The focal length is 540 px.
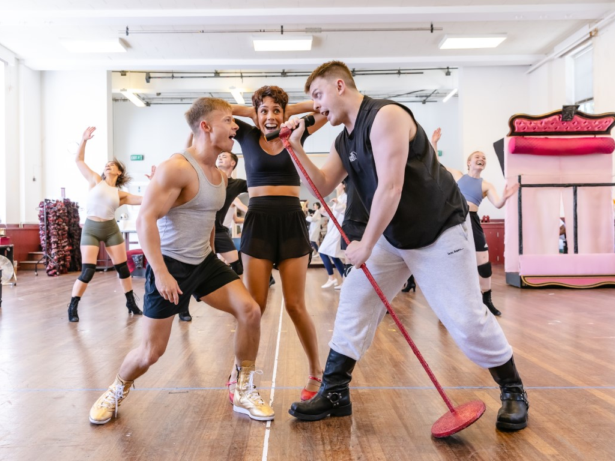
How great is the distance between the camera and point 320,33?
34.3 ft

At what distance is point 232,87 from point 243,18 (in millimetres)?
4543

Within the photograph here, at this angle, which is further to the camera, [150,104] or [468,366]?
[150,104]

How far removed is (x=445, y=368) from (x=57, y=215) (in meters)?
9.38

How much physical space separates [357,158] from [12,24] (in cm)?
973

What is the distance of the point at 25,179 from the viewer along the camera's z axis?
1183cm

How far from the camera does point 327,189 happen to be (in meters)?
2.35

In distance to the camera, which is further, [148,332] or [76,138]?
[76,138]

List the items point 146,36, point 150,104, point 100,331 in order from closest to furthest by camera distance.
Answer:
point 100,331
point 146,36
point 150,104

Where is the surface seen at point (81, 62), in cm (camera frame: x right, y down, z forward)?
(-516, -384, 1210)

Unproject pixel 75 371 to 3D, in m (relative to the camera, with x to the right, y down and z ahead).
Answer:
(-1.35, 0.82, 3.09)

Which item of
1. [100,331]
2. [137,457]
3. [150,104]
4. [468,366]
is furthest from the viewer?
[150,104]

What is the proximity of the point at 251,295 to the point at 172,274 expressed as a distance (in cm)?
44

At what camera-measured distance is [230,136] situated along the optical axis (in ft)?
7.62

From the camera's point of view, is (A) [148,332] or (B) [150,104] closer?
(A) [148,332]

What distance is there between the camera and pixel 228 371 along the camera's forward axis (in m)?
3.10

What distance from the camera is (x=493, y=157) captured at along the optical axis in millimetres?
12450

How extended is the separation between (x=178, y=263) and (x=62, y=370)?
4.77 ft

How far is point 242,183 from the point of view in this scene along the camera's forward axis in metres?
4.79

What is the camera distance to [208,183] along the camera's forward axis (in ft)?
7.41

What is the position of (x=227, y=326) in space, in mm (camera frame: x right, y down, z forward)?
(-691, 830, 4628)

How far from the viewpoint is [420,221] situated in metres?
2.05

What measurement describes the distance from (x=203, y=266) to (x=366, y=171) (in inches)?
31.4
